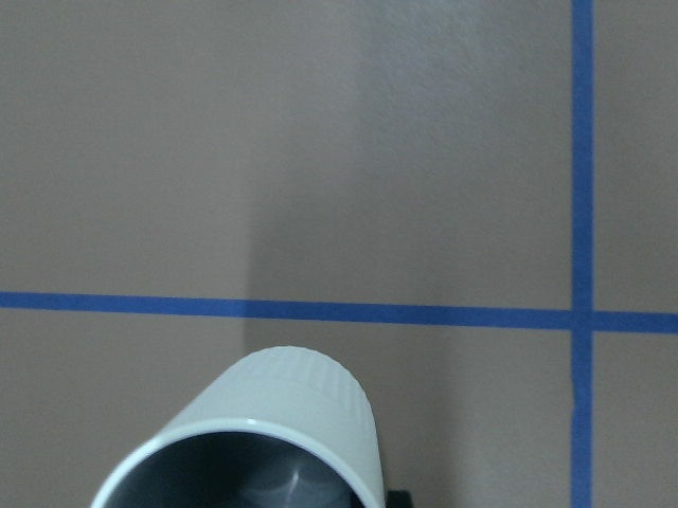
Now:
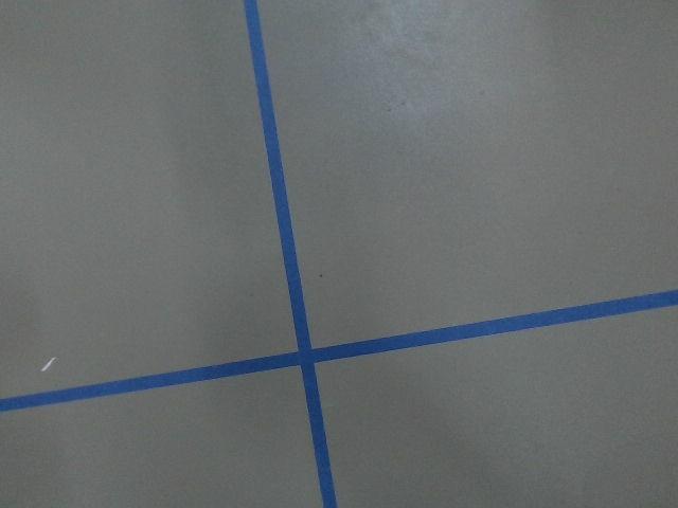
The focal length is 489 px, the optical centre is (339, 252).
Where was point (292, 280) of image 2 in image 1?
out of view
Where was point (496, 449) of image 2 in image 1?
out of view
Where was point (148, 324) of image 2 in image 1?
out of view
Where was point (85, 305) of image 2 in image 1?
out of view
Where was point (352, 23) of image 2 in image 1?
out of view
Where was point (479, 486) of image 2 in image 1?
out of view
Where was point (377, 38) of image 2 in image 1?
out of view
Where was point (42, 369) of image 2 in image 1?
out of view
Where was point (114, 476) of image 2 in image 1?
out of view
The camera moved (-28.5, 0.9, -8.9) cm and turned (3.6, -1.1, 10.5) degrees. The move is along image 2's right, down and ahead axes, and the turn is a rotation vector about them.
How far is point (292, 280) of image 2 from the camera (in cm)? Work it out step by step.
In image 1: out of view, so can't triangulate
Depth by eye ≈ 36.8 cm
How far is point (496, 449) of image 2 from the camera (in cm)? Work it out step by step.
In image 1: out of view, so can't triangulate
Depth by eye ≈ 34.6 cm
